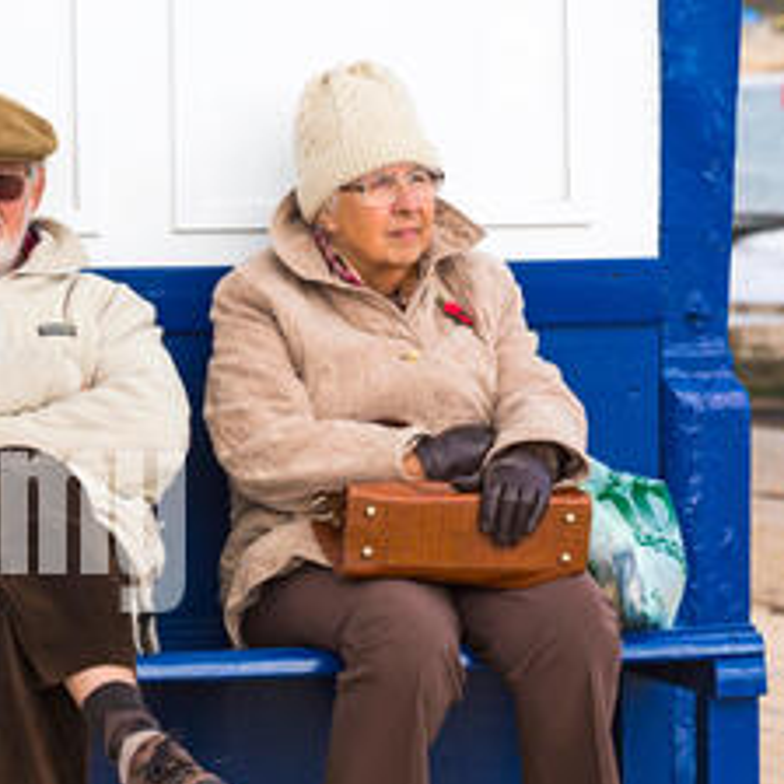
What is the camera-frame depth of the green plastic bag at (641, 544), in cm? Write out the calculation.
Edge pixels: (627, 471), (642, 630)
Physical size across the view ≈ 29.9 cm
Size in the image = √((642 − 627)² + (630 − 471)²) = 160 px
Focal length ≈ 5670 px
Depth = focal length × physical size / size in the image = 5670 × 29.9 / 160 = 1059.6 cm
